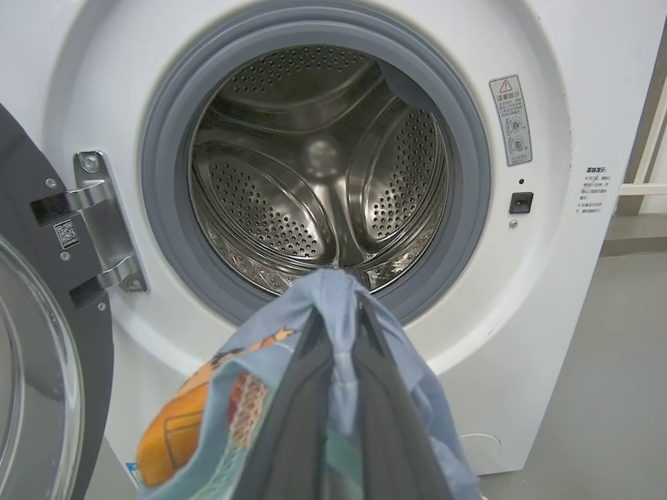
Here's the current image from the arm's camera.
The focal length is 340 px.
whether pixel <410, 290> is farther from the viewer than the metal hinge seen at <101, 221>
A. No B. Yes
B. Yes
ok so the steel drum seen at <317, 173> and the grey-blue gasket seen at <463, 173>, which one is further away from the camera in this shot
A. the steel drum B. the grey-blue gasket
A. the steel drum
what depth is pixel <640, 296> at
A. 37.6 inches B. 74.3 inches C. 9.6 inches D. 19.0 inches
A. 37.6 inches
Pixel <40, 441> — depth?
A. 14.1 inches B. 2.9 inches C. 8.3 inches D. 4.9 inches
C. 8.3 inches
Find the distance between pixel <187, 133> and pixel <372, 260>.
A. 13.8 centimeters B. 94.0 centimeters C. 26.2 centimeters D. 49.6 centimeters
D. 49.6 centimeters
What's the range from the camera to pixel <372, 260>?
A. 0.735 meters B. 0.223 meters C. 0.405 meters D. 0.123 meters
A. 0.735 meters
